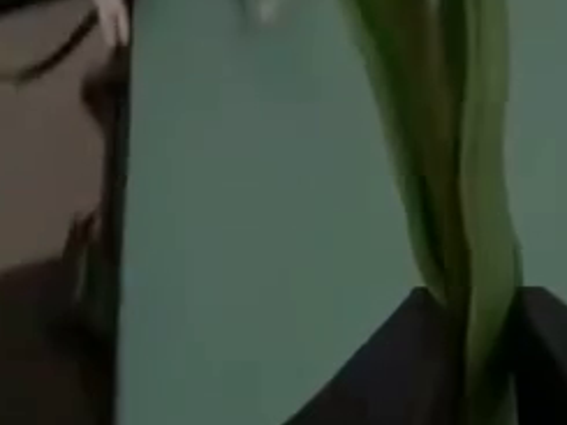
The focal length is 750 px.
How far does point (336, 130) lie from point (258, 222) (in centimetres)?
8.9

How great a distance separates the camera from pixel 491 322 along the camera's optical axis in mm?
95

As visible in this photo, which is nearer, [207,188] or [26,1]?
[207,188]

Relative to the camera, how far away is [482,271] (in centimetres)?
9.3

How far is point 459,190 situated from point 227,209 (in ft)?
1.380

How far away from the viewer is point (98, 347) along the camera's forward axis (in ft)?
1.495

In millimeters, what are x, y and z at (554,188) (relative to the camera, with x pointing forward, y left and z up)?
(435, -164, 14)

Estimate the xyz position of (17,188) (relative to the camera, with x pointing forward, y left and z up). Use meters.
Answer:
(2.066, 0.668, 0.065)

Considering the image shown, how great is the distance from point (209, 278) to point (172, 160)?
11.8 centimetres

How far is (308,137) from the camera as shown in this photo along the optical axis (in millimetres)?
531

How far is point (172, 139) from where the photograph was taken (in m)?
0.572

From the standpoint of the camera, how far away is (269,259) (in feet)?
1.536

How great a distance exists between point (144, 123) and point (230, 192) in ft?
0.384

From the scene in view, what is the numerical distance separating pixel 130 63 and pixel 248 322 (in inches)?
11.92

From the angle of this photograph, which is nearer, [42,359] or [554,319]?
[554,319]

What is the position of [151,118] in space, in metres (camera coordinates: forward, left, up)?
(0.596, 0.097, 0.072)

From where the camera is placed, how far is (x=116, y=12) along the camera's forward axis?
27.61 inches

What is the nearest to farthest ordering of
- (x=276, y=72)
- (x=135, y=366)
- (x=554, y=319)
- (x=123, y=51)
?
(x=554, y=319) < (x=135, y=366) < (x=276, y=72) < (x=123, y=51)

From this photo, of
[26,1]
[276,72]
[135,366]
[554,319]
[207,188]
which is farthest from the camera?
[26,1]

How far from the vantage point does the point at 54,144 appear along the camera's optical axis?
214.0 cm

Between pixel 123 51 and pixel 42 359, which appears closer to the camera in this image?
pixel 42 359

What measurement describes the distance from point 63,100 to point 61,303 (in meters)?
1.913

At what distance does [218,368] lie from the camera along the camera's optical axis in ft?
1.404
